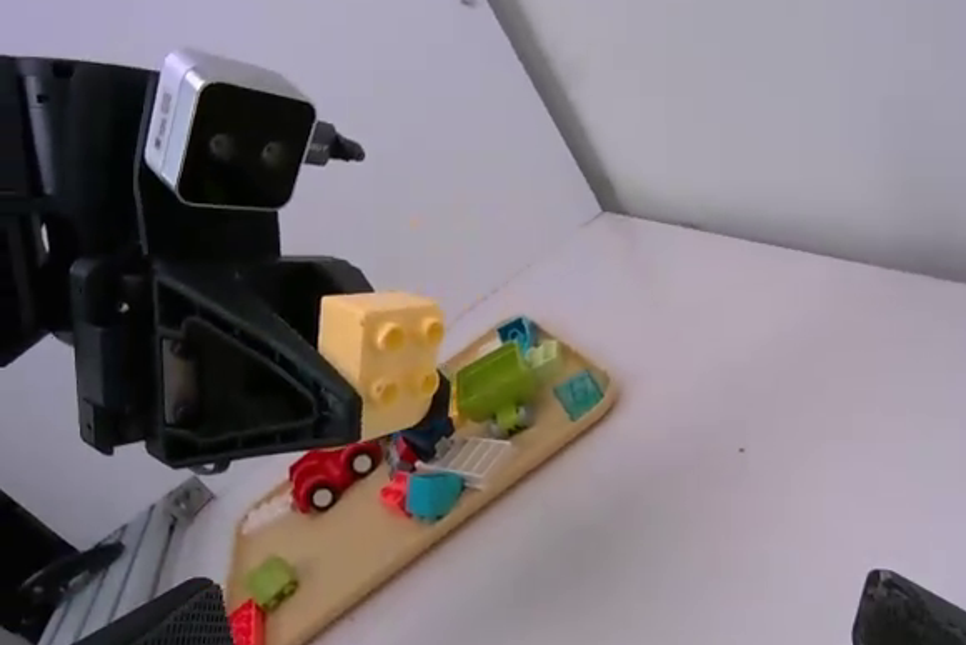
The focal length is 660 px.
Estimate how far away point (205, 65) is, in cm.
19.8
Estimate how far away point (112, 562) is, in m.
0.73
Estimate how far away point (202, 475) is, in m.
0.81
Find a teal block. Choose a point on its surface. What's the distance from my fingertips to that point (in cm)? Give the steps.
Where the fingertips would meet: at (539, 610), depth ≈ 9.5 cm
Teal block: at (578, 395), depth ≈ 52.1 cm
Ahead = object depth − fingertip depth = 52.1 − 9.5 = 42.6 cm
Right of the fingertips ≈ 3.4 cm
Down from the fingertips ≈ -1.5 cm
Straight-line distance = √(ahead² + right² + down²) = √(42.6² + 3.4² + (-1.5)²) = 42.8 cm
